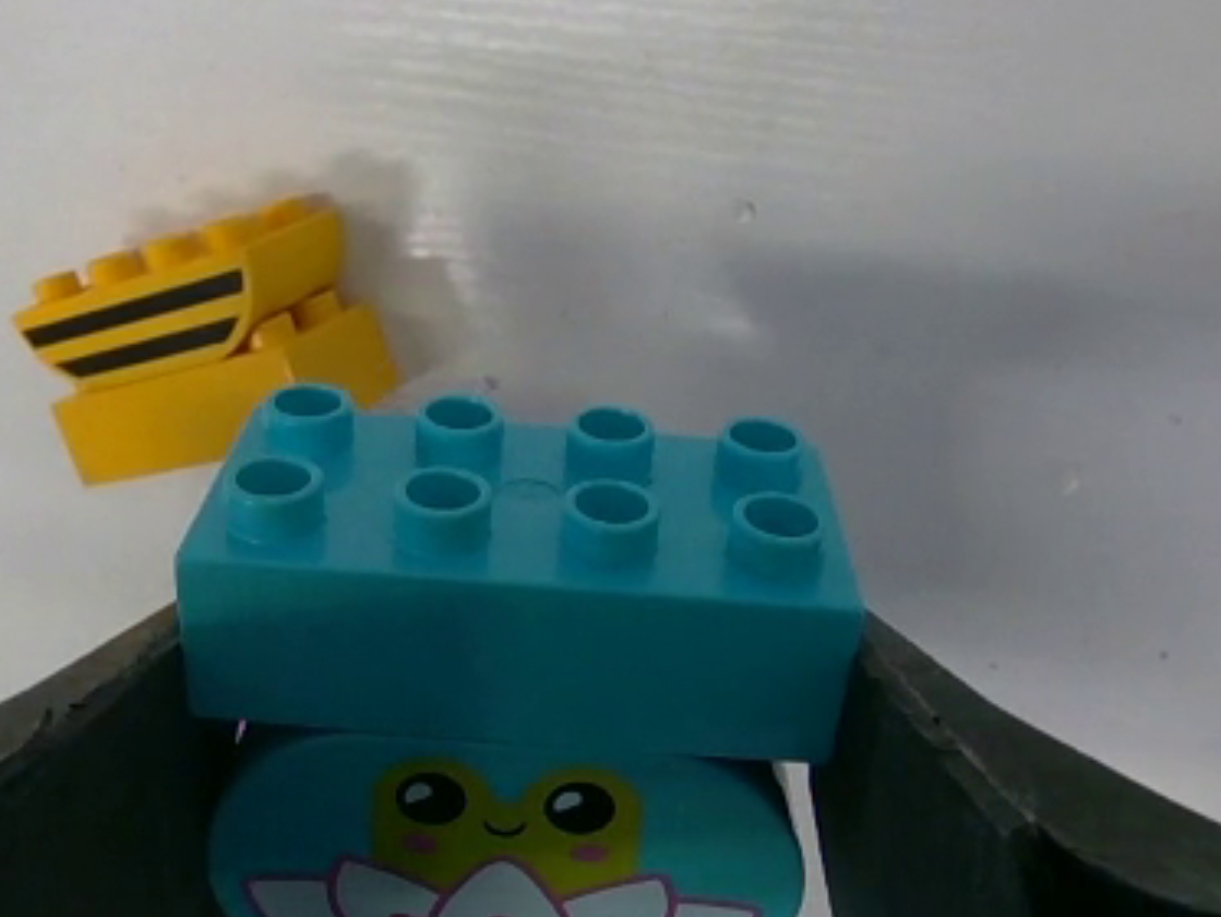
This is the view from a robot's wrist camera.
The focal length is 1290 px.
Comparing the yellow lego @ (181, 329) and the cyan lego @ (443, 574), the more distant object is the yellow lego.
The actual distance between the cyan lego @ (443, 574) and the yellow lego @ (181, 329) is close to 14.2 cm.
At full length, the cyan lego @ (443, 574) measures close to 6.4 cm.
